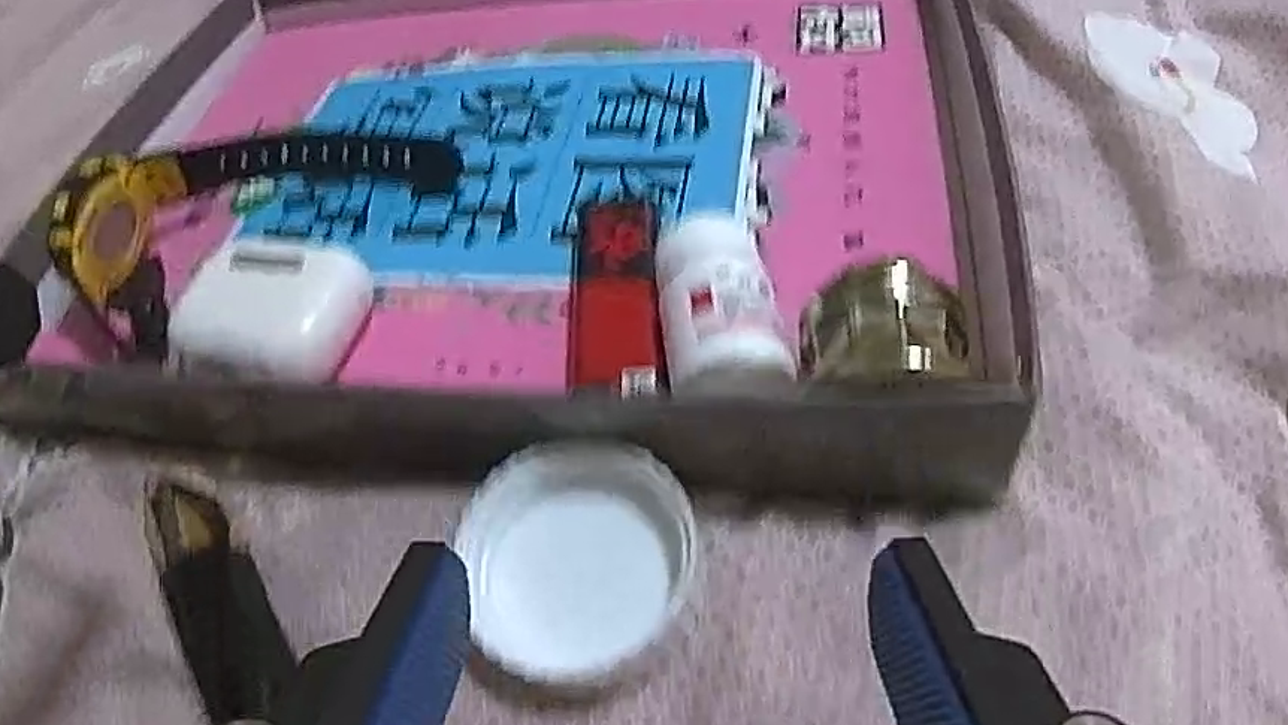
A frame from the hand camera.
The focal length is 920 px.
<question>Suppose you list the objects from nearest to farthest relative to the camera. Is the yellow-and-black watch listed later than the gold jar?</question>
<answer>yes</answer>
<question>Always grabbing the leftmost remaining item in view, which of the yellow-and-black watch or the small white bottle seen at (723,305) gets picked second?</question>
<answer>the small white bottle</answer>
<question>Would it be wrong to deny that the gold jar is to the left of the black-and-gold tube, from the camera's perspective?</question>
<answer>no</answer>
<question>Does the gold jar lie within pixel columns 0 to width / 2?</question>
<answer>no</answer>
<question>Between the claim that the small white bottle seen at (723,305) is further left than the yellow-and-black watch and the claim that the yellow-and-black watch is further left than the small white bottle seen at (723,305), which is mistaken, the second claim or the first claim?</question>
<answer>the first claim</answer>
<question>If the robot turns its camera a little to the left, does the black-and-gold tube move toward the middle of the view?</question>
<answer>yes</answer>
